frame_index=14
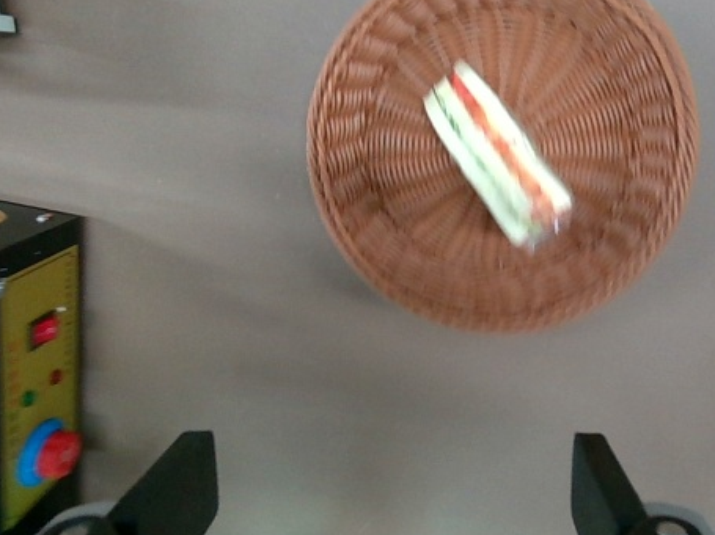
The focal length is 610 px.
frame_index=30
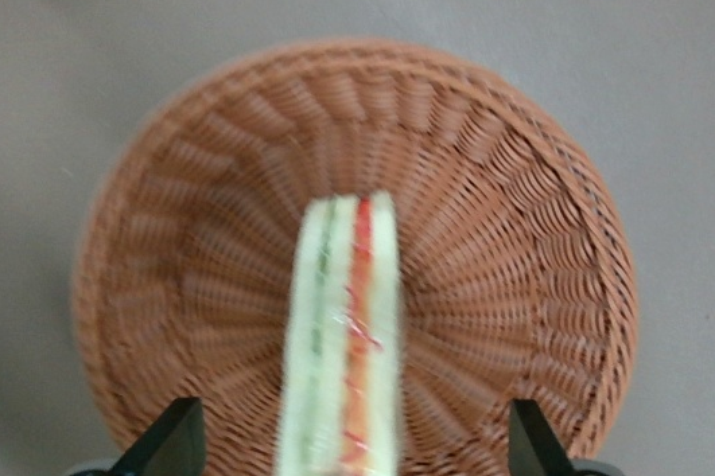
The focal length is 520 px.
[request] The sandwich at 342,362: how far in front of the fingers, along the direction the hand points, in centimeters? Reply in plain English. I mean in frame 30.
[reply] 6 centimetres from the fingertips.
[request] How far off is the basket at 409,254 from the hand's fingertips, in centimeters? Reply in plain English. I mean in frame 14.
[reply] I'd put it at 36 centimetres.
